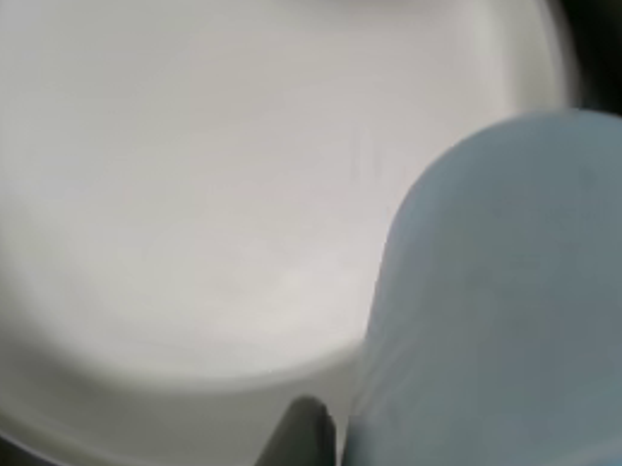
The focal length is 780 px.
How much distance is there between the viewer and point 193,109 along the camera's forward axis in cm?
21.9

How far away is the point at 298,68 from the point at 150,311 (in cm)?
8.1

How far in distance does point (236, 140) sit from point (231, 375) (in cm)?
6.8

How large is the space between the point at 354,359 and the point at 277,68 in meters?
0.088

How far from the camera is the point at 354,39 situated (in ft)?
0.726

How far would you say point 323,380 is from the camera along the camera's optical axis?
0.232 metres

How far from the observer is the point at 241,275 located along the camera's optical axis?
0.227 m

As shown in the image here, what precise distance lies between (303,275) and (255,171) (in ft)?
0.109

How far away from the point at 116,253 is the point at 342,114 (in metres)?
0.075

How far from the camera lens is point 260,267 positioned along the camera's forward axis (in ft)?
0.747

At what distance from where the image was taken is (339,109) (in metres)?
0.224

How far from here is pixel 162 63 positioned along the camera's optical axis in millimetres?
216

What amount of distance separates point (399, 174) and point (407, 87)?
25 millimetres

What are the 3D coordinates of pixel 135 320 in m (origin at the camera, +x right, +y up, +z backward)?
(-0.049, -0.024, -0.225)

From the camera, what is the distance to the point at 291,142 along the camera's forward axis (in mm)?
224

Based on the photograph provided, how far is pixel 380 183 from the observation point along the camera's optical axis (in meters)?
0.229

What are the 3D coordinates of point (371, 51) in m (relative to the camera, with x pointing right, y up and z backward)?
(0.018, 0.053, -0.222)

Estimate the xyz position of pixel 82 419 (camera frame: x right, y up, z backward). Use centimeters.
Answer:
(-6.0, -4.9, -21.6)
